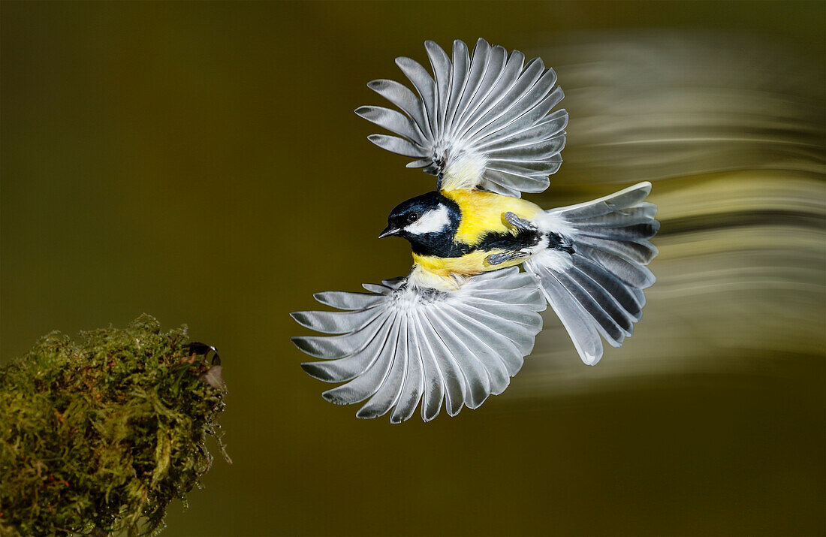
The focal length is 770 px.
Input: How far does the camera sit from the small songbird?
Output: 378 millimetres
